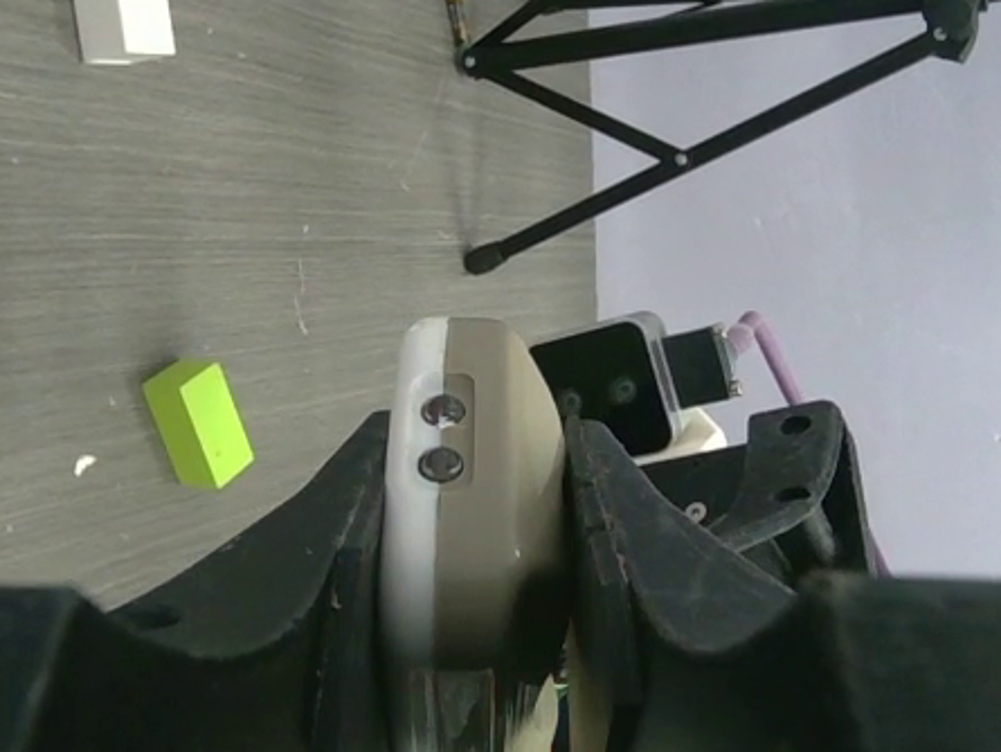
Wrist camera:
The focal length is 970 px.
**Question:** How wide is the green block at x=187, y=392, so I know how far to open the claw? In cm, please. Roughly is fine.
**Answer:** Approx. 3 centimeters.

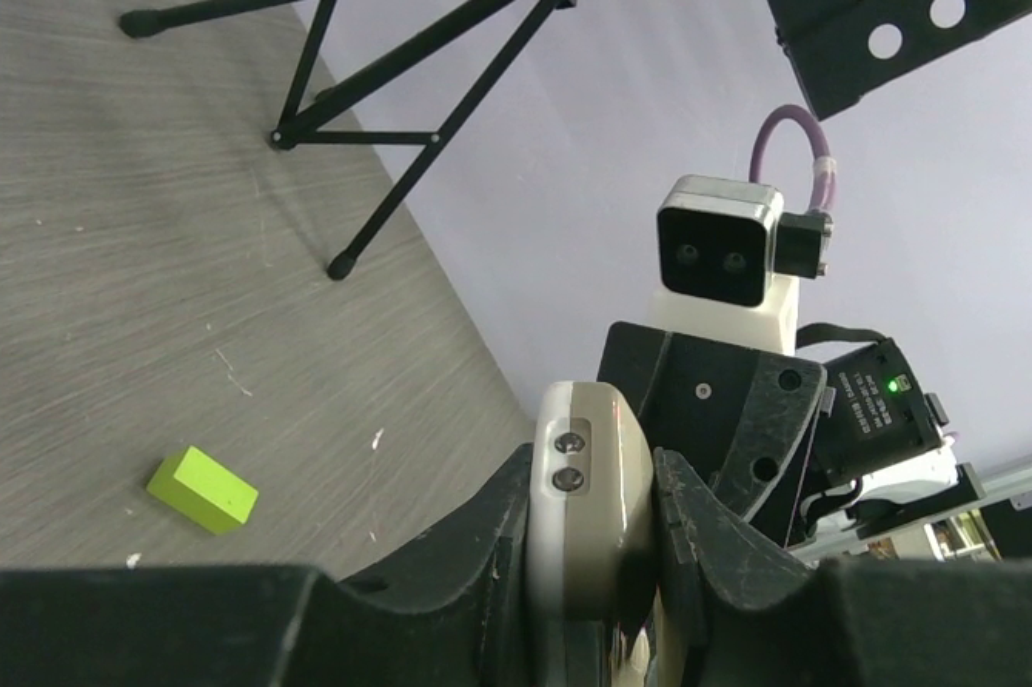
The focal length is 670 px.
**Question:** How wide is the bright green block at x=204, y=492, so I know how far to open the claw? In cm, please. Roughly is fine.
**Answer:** Approx. 3 centimeters.

